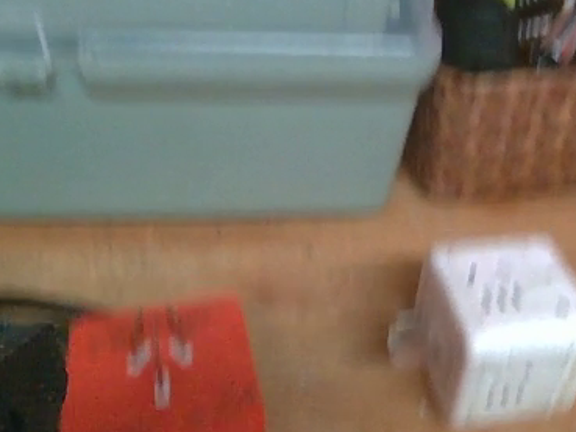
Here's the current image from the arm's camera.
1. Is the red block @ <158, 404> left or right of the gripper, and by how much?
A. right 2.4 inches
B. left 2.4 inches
B. left 2.4 inches
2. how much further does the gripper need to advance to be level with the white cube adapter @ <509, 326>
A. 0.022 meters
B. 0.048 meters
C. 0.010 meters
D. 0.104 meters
D. 0.104 meters
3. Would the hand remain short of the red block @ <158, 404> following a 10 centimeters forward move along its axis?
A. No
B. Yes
A. No
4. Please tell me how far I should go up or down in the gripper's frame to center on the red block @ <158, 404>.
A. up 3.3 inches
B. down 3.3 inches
B. down 3.3 inches
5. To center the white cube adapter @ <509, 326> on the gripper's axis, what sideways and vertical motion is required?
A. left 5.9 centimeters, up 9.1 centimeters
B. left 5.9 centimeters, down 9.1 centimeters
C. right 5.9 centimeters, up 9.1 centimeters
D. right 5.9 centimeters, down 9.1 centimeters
D. right 5.9 centimeters, down 9.1 centimeters
